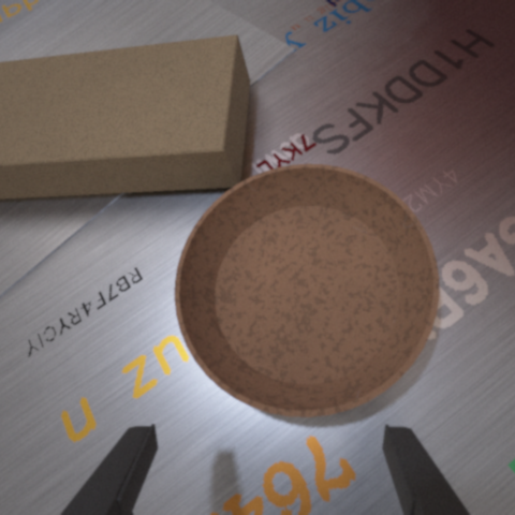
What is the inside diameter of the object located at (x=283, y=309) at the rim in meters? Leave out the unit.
0.11
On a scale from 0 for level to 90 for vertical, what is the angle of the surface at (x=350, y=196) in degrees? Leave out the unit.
62
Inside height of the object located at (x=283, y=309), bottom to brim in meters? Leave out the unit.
0.02
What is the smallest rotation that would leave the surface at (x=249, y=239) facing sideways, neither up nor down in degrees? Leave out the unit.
90
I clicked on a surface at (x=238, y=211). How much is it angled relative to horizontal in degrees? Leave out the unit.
62
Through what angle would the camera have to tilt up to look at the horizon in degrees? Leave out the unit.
65
